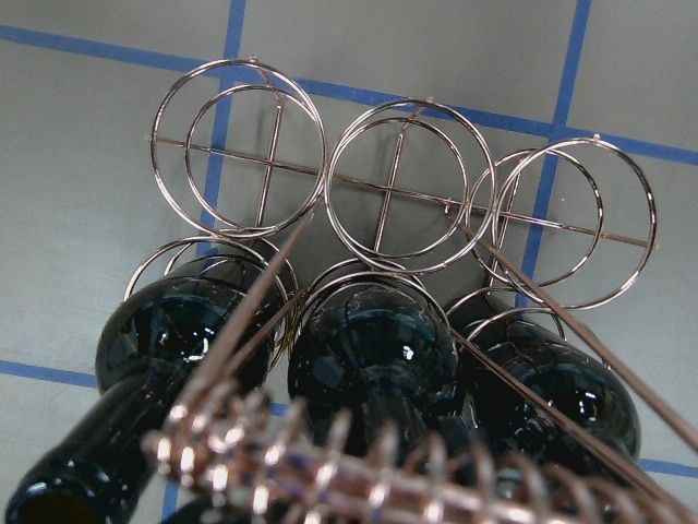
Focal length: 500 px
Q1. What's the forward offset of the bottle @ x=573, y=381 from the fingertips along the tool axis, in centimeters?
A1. approximately 4.8cm

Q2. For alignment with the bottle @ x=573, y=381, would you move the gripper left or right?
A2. right

